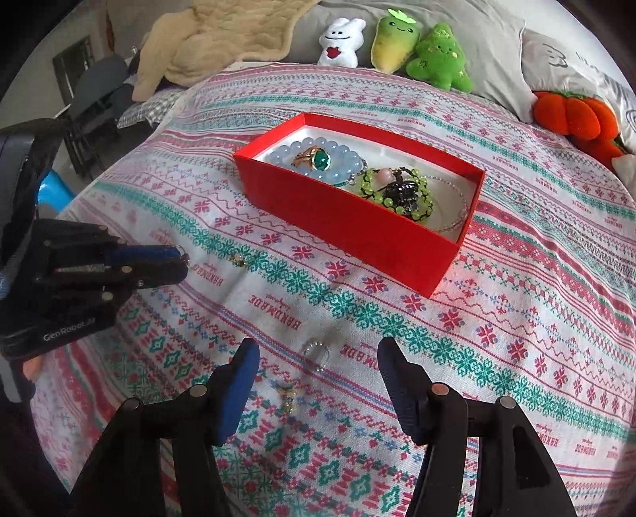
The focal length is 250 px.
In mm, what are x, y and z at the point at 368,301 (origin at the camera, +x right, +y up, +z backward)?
(31, -14, -152)

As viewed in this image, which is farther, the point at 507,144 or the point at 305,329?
the point at 507,144

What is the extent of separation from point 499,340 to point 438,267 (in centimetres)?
7.1

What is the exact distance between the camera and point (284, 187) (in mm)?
165

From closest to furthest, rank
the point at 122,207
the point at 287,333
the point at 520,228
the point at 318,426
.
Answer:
1. the point at 318,426
2. the point at 287,333
3. the point at 520,228
4. the point at 122,207

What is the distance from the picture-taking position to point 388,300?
0.499ft

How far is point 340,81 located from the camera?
1.088ft

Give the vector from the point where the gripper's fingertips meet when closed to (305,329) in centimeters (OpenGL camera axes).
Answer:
(-0.9, 0.6, -1.7)

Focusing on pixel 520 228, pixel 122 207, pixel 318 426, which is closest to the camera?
pixel 318 426

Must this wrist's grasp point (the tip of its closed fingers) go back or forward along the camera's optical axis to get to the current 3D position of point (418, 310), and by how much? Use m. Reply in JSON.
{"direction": "forward", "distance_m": 0.019}

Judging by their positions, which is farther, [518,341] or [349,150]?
[349,150]

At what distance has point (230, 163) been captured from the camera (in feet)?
0.785

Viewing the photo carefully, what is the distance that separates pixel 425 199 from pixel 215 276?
162 mm

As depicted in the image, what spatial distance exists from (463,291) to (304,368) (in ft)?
0.395

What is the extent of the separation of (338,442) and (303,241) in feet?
0.460

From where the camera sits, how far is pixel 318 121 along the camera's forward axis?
20.1cm

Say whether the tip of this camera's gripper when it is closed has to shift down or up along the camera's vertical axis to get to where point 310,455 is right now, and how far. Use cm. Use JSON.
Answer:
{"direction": "down", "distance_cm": 5.5}

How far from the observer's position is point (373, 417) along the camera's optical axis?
0.375 ft

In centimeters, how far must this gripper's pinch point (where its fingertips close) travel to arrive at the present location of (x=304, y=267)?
6.1

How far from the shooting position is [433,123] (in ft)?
0.863

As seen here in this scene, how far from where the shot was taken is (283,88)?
13.96 inches

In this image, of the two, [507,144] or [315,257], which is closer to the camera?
[315,257]

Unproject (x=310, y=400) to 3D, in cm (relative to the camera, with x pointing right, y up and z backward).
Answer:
(-0.5, -6.7, -12.4)

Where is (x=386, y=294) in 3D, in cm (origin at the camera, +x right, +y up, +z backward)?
(4.4, -1.0, -15.5)

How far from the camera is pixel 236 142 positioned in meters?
0.262

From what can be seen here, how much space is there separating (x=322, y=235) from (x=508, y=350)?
0.159 meters

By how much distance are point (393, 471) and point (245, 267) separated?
0.536ft
